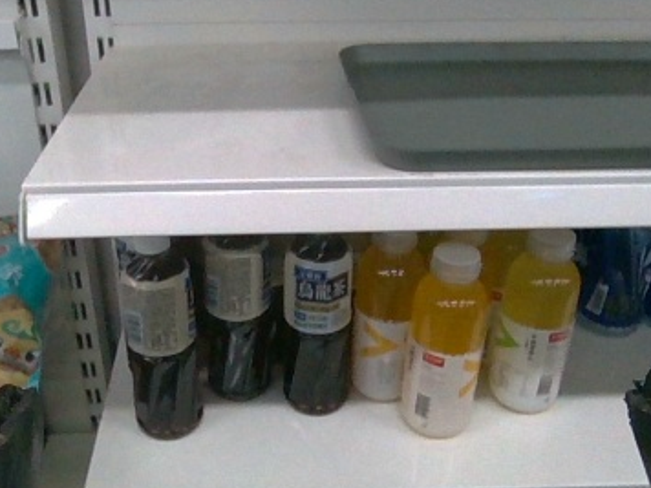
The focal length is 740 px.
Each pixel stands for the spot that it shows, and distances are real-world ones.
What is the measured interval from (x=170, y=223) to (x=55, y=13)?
407 mm

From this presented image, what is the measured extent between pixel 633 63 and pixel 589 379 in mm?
316

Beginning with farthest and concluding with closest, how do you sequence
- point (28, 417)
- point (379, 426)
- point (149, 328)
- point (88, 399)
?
point (88, 399) > point (379, 426) > point (149, 328) > point (28, 417)

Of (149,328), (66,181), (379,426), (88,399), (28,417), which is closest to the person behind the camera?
(28,417)

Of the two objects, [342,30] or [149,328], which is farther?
[342,30]

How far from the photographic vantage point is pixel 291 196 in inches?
18.73

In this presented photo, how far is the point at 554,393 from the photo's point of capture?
2.371 ft

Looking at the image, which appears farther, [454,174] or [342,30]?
[342,30]

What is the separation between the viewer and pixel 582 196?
494 millimetres

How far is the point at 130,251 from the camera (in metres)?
0.622

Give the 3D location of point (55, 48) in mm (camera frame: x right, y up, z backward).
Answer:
(-289, 210, -762)

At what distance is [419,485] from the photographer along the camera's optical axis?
2.125 feet

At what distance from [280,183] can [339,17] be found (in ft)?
1.162

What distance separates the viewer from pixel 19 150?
0.811 meters

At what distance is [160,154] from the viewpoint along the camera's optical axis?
20.45 inches

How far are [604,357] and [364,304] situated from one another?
0.979ft

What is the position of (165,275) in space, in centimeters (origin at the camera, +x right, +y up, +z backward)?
(-13.4, -2.5, -60.4)

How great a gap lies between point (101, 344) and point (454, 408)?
0.461 m

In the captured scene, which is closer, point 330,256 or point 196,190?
point 196,190

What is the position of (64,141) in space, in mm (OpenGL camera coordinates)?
(-196, 77, -537)

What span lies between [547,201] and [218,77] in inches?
12.78

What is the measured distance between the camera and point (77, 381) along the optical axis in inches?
38.51

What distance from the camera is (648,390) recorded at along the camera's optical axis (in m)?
0.111
